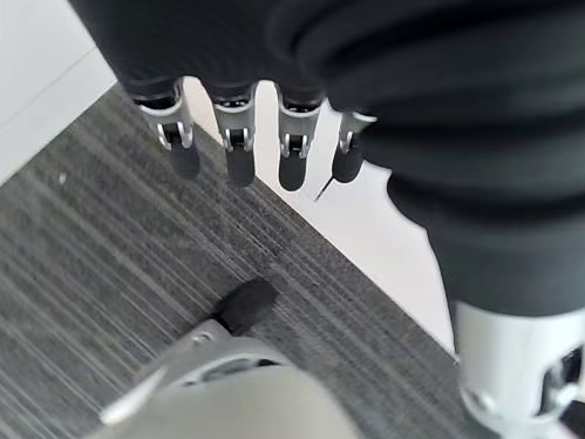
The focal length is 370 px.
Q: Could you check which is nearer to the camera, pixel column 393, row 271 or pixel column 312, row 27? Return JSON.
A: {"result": "pixel column 312, row 27"}
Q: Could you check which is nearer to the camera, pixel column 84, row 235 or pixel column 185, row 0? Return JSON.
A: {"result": "pixel column 185, row 0"}
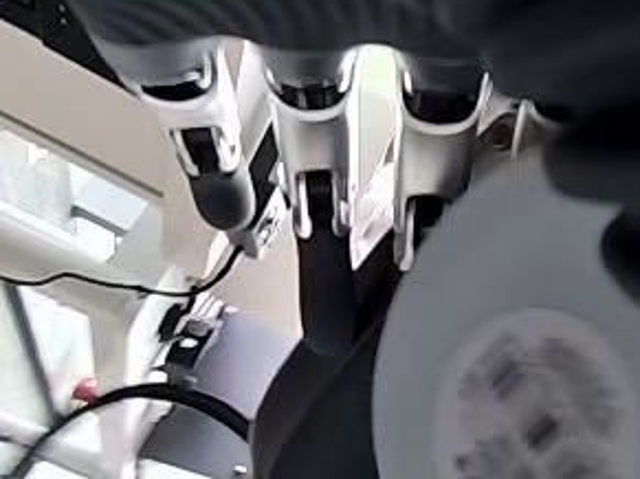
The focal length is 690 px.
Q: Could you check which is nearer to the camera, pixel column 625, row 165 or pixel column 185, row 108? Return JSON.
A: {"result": "pixel column 625, row 165"}
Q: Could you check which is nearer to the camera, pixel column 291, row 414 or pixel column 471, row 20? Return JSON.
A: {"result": "pixel column 471, row 20"}
